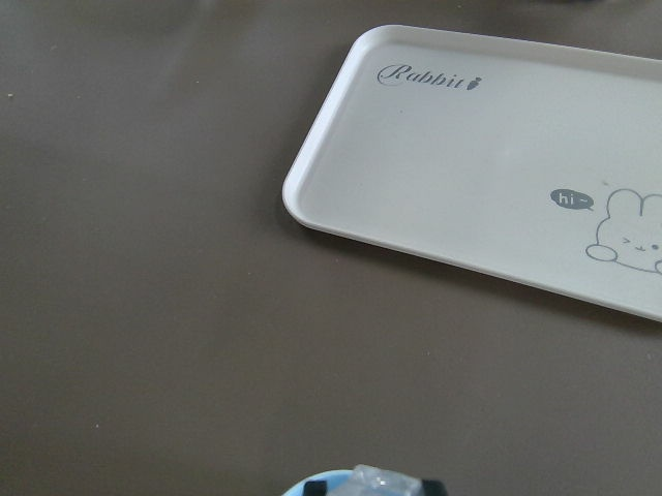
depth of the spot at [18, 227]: 39.6 cm
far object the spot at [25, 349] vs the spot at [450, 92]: The spot at [450, 92]
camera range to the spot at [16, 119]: 46.2 cm
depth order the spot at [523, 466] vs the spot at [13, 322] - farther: The spot at [13, 322]
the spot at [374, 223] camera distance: 35.1 cm
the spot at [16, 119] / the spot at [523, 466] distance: 51.9 cm
